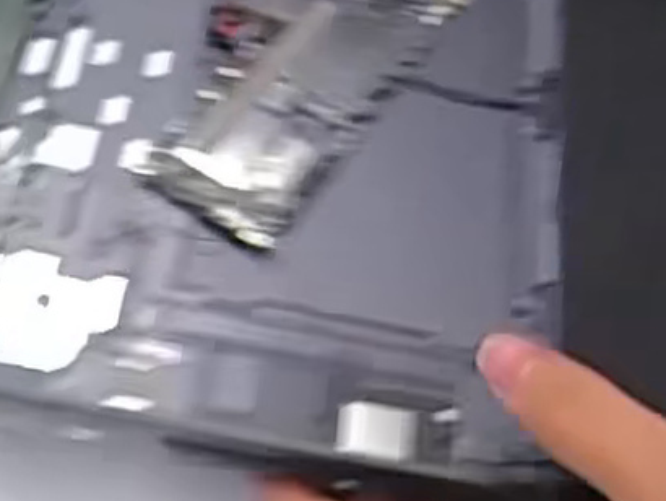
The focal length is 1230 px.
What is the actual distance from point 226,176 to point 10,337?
0.250 feet

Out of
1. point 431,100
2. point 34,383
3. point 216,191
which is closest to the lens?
point 34,383

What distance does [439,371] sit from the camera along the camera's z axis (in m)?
0.33

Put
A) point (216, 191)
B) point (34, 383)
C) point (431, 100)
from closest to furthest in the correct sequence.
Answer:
1. point (34, 383)
2. point (216, 191)
3. point (431, 100)

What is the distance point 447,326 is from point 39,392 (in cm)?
11.1

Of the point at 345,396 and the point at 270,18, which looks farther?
the point at 270,18

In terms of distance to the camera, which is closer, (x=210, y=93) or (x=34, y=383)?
(x=34, y=383)

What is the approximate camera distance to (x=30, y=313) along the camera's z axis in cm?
32.4

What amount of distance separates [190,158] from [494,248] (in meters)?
0.09

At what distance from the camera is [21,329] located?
0.32 m

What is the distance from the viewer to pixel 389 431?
12.63 inches

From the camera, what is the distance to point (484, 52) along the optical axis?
395 millimetres

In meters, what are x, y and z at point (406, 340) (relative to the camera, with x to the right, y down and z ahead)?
(0.020, 0.024, 0.338)

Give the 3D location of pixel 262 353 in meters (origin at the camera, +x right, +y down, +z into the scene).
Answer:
(-0.019, 0.027, 0.329)

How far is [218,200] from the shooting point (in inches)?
13.65

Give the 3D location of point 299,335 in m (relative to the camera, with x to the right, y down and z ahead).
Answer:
(-0.009, 0.023, 0.333)

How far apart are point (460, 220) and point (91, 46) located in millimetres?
123

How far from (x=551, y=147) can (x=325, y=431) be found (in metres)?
0.12

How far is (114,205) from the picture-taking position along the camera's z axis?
13.48 inches

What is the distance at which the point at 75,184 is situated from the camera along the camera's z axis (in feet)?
1.13

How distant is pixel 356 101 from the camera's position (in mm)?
376

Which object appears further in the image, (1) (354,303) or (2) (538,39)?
(2) (538,39)

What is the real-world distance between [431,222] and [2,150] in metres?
0.12
